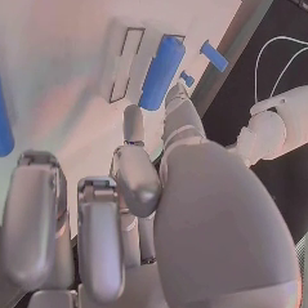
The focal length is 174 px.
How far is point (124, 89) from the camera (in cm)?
14.3
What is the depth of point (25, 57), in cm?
6.6
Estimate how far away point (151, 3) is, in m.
0.115
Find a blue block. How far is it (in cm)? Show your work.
Position in the image: (163, 70)
Opposite edges: (150, 67), (173, 78)
Apparent size = √((173 - 150)² + (78 - 67)²) = 25 px
Physical size ≈ 2.3 cm
Distance = focal length · physical size / apparent size = 174 · 2.3 / 25 = 16.0 cm
